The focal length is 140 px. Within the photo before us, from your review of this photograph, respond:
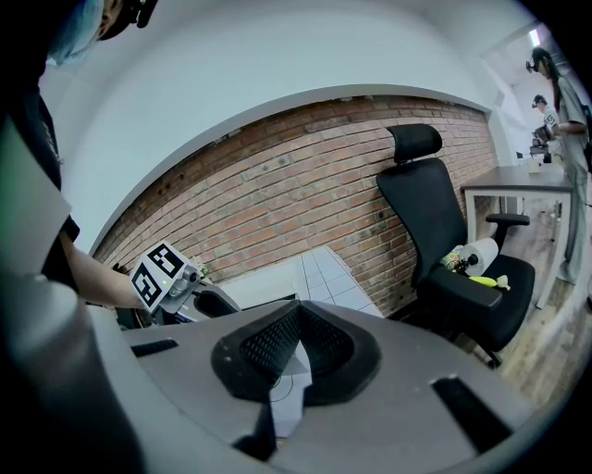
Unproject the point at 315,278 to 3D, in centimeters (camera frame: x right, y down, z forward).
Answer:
(5.5, 13.6, 42.1)

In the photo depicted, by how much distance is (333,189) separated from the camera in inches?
25.25

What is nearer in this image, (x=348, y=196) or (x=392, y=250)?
(x=348, y=196)

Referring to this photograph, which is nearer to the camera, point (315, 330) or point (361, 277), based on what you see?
point (315, 330)

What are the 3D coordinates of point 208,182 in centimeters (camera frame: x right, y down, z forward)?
(-46.0, -26.5, 62.3)

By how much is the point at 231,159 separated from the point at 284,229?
0.438 metres

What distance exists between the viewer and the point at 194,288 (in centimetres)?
20.4

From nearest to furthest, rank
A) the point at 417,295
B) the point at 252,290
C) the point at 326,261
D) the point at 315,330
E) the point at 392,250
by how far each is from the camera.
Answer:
the point at 315,330, the point at 252,290, the point at 326,261, the point at 417,295, the point at 392,250

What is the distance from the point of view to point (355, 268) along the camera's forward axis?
0.709 meters

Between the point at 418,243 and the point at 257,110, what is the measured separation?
89.3 centimetres

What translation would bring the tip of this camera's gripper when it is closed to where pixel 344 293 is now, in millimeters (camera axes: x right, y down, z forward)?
(114, 85, 195)

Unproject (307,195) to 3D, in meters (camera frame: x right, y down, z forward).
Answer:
(0.044, -0.182, 0.645)

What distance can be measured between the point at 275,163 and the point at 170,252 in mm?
575

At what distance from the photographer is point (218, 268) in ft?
2.298

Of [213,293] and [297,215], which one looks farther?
[297,215]

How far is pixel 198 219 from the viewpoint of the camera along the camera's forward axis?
655mm

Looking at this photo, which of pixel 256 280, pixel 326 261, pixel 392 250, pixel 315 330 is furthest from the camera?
pixel 392 250

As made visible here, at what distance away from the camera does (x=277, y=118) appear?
0.574m

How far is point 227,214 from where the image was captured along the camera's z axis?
0.653m

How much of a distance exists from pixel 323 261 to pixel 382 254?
0.414m

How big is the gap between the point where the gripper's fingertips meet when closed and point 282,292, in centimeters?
18.8

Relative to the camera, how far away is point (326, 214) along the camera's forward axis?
0.661m

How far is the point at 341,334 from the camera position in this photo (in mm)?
58

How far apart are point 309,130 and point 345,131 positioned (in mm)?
183

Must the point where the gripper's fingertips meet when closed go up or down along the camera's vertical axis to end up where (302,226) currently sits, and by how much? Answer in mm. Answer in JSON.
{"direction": "up", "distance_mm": 92}

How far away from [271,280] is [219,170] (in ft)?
1.991

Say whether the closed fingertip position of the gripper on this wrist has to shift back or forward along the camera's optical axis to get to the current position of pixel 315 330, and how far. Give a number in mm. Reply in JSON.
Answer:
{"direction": "back", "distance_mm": 28}
